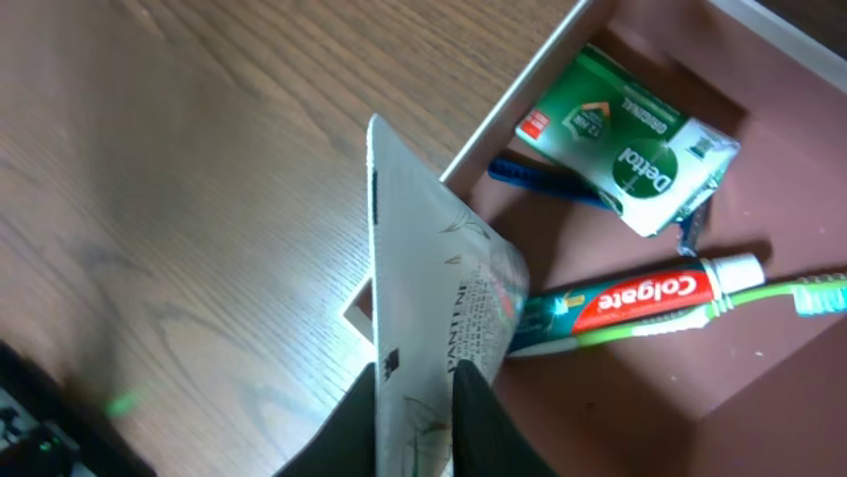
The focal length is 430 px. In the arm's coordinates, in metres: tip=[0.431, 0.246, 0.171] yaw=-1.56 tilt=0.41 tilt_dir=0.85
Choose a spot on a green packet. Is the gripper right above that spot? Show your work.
Green packet: pixel (645, 153)
Where the gripper would land: (510, 249)
Gap right in the picture ≈ 0.064 m
Gap up in the picture ≈ 0.056 m
Picture right, in the arm's axes = (cos(yaw), sin(yaw)) = (cos(-1.56), sin(-1.56)) = (0.011, -1.000)
Picture up, in the arm's axes = (-sin(yaw), cos(yaw)) = (1.000, 0.011)
Move = gap right × picture right + gap up × picture up = 0.064 × (0.011, -1.000) + 0.056 × (1.000, 0.011) = (0.057, -0.063) m
New position = tip + move = (0.431, 0.246) + (0.057, -0.063) = (0.488, 0.183) m
Distance to move = √(0.057² + (-0.063)²) = 0.085 m
Lined up (within 0.02 m)? 0.085 ≥ 0.02, so no
